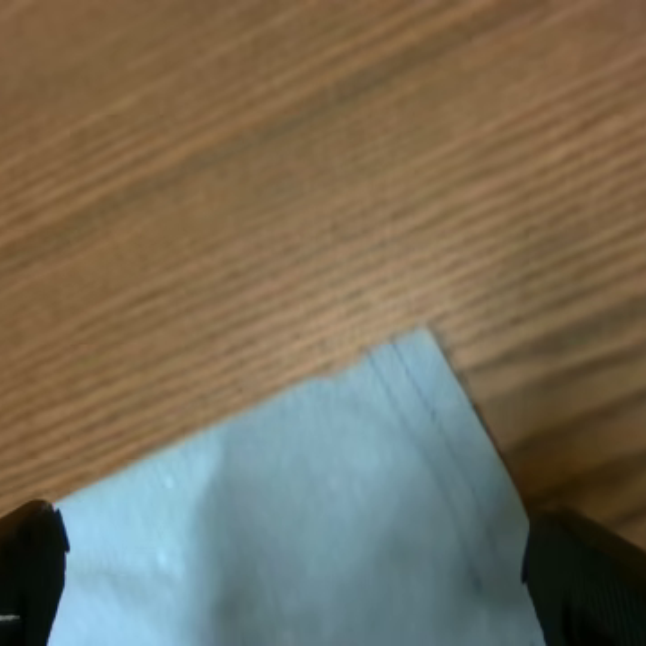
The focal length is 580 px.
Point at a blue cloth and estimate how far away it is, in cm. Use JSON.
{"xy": [318, 528], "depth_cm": 13.9}
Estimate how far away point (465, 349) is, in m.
0.14
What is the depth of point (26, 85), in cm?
18.7
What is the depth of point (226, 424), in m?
0.15
